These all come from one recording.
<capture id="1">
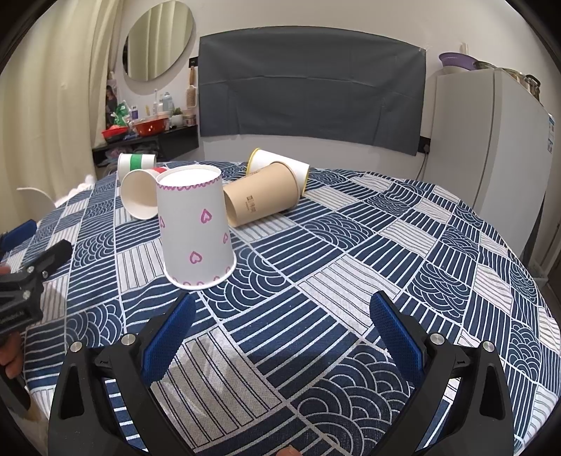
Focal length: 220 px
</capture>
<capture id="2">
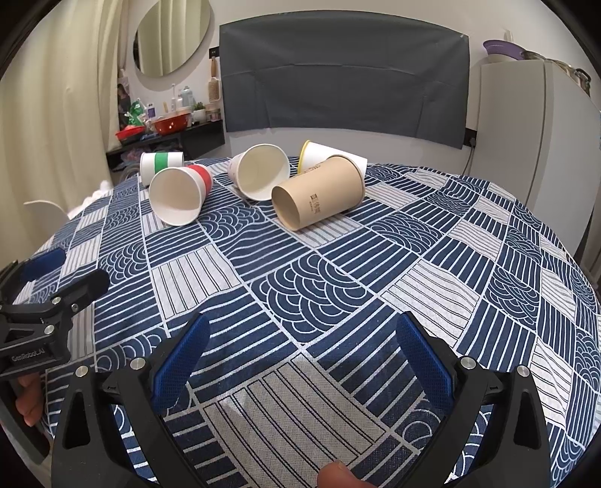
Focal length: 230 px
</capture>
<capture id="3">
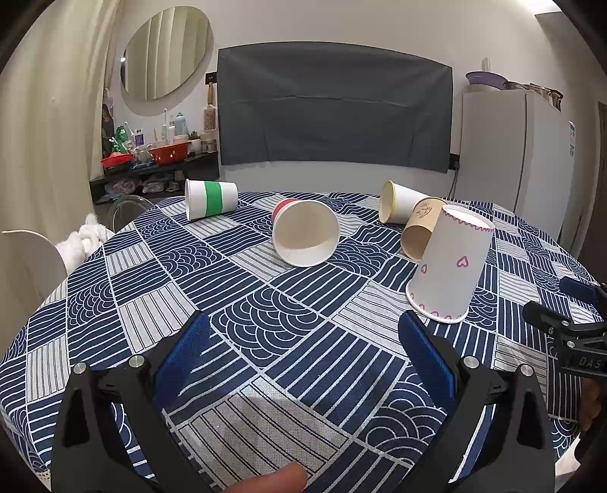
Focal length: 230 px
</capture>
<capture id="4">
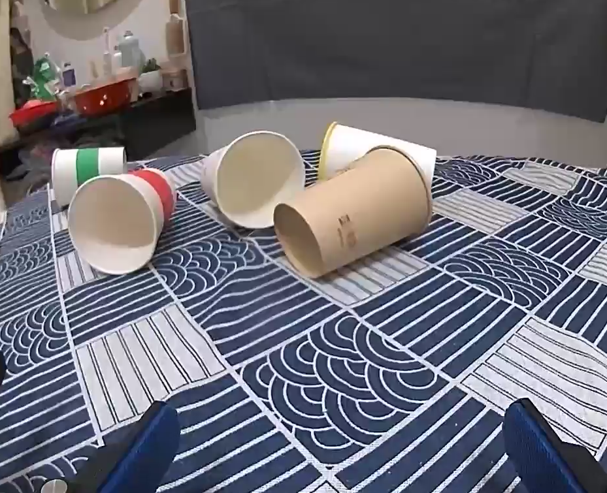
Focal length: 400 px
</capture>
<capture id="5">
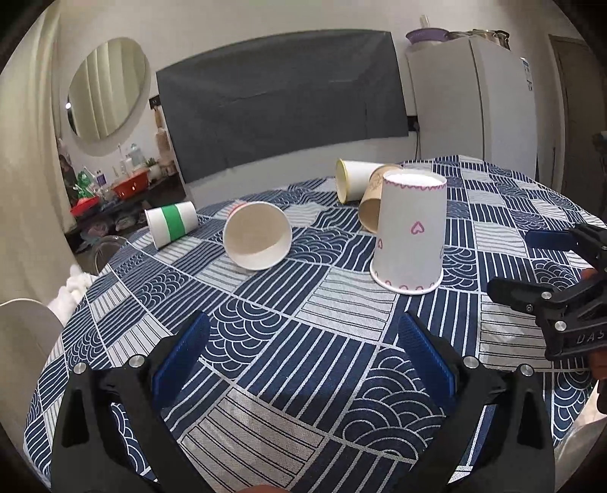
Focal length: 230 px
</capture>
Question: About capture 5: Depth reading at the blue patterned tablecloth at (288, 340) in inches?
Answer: 6.6 inches

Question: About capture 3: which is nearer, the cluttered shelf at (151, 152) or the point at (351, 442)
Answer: The point at (351, 442)

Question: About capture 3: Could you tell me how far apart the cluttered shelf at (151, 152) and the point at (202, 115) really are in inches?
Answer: 14.0 inches

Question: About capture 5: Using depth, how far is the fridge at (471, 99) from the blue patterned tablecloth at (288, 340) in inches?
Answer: 40.6 inches

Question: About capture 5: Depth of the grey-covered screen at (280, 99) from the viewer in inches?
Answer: 34.9 inches

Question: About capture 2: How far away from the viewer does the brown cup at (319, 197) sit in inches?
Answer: 8.7 inches

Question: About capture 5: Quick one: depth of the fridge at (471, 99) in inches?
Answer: 23.6 inches

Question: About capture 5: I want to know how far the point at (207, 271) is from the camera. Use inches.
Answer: 10.7 inches

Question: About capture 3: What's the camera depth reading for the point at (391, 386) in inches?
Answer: 5.1 inches

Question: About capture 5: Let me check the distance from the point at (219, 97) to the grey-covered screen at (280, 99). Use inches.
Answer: 10.9 inches

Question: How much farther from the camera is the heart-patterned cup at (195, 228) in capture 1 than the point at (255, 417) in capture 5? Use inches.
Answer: 1.4 inches

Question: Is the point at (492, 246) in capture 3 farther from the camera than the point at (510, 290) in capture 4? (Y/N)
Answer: Y

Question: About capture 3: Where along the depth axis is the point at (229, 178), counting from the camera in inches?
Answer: 42.6 inches

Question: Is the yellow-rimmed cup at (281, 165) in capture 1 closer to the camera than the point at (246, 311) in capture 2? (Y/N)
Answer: N

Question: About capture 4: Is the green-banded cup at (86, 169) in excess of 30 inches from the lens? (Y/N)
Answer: N

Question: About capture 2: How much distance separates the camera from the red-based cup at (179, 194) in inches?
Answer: 10.2 inches

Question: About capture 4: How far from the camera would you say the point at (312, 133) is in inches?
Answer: 42.7 inches

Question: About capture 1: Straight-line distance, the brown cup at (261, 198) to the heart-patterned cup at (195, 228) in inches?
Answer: 4.3 inches

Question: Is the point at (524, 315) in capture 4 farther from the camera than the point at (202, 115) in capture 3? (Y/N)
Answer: N

